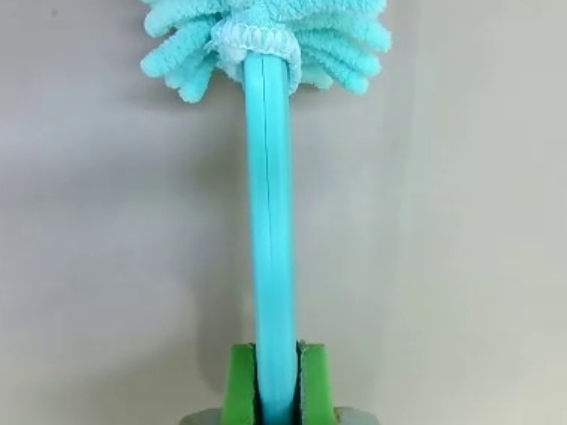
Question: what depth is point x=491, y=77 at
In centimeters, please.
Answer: Estimated at 20.9 centimeters.

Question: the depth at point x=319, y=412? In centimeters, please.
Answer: 11.5 centimeters from the camera.

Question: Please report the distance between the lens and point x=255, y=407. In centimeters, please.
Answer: The depth is 12.2 centimeters.

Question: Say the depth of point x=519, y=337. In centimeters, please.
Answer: Roughly 21.9 centimeters.

